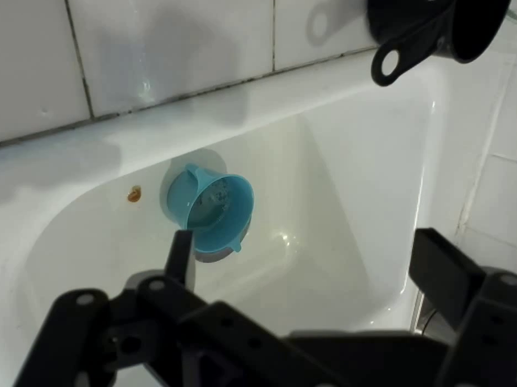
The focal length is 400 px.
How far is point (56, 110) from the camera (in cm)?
16.9
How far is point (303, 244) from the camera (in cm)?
64.2
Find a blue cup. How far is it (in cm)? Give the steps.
Location: (237, 211)
Endpoints: (163, 204), (248, 226)
Apparent size = √((248 - 163)² + (226 - 204)²) = 88 px
Real size ≈ 10.6 cm
Distance = focal length · real size / apparent size = 400 · 10.6 / 88 = 48.2 cm
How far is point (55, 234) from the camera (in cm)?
41.2
